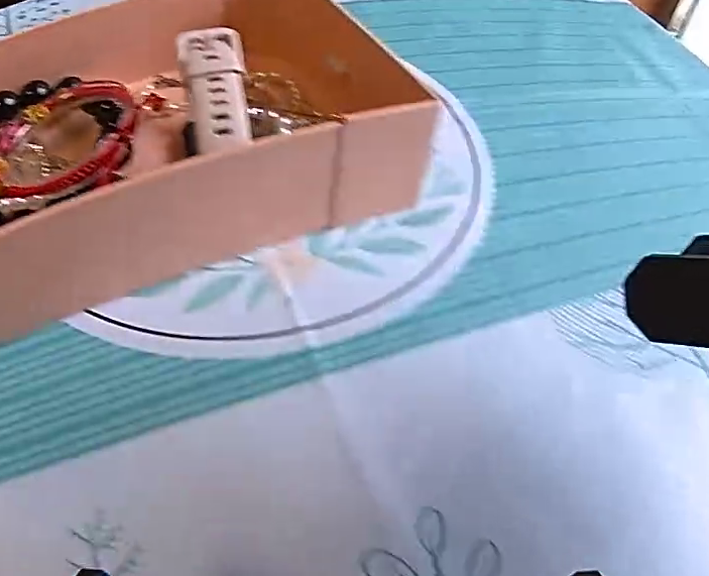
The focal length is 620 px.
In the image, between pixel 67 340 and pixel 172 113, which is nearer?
pixel 67 340

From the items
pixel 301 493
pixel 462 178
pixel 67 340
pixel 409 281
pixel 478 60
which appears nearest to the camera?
pixel 301 493

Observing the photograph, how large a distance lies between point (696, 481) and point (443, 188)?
5.69 inches

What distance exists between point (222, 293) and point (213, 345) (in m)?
0.021

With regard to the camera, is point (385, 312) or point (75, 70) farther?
point (75, 70)

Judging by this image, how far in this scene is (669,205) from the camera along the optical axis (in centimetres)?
26.1

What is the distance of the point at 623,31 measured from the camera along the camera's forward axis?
1.233 feet

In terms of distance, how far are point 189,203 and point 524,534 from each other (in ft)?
0.454

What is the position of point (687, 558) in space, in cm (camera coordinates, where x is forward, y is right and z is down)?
(15.9, 10.5, 7.8)

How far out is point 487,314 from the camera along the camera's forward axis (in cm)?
20.8

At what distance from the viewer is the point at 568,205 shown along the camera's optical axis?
0.249 meters

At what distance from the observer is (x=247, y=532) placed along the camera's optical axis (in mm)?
154

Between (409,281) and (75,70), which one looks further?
(75,70)

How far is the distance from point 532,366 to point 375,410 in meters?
0.055

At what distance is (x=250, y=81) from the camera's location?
10.72 inches

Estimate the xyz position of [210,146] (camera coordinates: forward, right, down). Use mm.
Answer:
(183, -43, -44)

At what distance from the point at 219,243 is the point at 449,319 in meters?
0.080

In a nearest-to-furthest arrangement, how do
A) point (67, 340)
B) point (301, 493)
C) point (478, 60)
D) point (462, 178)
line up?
point (301, 493) → point (67, 340) → point (462, 178) → point (478, 60)

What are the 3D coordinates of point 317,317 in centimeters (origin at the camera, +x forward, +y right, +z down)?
(20.0, -1.2, 0.9)

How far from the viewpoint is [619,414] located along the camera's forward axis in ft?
0.619

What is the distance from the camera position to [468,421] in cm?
18.2

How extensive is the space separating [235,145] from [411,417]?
98 millimetres

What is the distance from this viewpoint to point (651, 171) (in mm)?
274
